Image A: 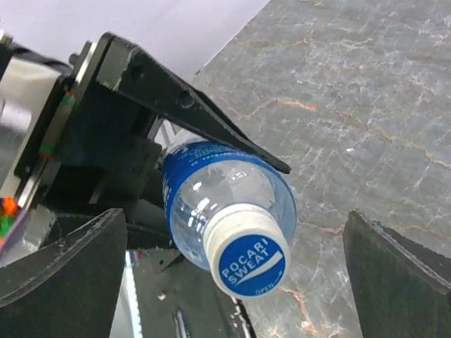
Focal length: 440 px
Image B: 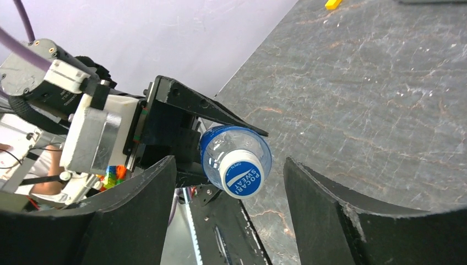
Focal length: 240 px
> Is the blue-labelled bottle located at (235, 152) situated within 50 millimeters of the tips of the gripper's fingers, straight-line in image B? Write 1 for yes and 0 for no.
1
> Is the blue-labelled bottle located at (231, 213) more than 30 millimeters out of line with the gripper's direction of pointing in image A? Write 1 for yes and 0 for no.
0
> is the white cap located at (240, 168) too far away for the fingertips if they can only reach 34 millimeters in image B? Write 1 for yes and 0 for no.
0
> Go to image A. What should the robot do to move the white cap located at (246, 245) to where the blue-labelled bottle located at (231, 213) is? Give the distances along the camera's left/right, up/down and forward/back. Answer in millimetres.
left 6 millimeters, up 10 millimeters, forward 10 millimeters
